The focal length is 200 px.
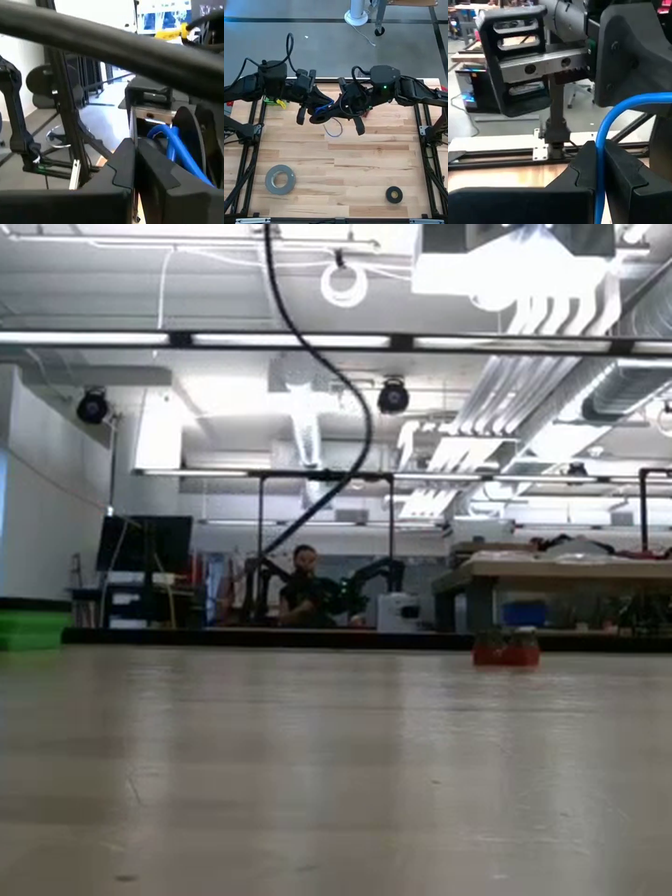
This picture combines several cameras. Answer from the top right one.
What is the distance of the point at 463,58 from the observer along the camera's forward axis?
1.956 m

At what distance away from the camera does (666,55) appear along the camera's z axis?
91 mm

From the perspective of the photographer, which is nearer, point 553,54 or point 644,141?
point 553,54

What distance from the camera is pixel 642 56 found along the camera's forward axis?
0.319 ft

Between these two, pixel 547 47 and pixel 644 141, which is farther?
pixel 644 141

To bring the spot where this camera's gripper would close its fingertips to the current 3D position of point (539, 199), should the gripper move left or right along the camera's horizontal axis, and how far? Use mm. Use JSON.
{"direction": "left", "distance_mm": 25}

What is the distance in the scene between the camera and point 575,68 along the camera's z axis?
0.118 m

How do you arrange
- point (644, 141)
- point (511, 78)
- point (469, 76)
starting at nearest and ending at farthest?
point (511, 78) → point (644, 141) → point (469, 76)

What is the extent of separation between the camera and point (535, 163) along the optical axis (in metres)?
0.720

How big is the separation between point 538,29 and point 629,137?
810 millimetres

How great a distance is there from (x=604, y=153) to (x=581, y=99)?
2.754 meters

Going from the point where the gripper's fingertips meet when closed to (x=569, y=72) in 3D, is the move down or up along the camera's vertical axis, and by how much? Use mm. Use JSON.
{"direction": "up", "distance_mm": 43}

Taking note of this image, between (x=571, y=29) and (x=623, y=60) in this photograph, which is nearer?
(x=623, y=60)

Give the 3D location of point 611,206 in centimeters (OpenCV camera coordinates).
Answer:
(2.2, 4.1, 8.4)

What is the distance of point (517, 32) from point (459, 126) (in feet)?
8.022

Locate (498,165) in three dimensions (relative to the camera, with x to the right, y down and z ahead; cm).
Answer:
(-20.8, 18.3, 71.6)

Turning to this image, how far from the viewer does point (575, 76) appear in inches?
4.91

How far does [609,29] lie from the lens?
9.5cm

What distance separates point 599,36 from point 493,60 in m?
0.053

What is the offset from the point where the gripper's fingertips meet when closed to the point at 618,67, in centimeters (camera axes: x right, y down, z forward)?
(1.0, -4.4, 0.0)

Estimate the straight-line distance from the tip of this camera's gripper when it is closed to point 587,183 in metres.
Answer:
0.049

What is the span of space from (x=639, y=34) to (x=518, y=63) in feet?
0.201

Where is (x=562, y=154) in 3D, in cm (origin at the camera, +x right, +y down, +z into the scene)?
(1.0, 15.1, 72.9)

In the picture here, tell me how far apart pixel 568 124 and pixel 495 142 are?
4.932ft

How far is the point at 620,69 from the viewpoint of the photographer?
0.109 m

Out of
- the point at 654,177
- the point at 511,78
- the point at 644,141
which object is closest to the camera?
the point at 654,177

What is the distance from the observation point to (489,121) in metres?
2.373
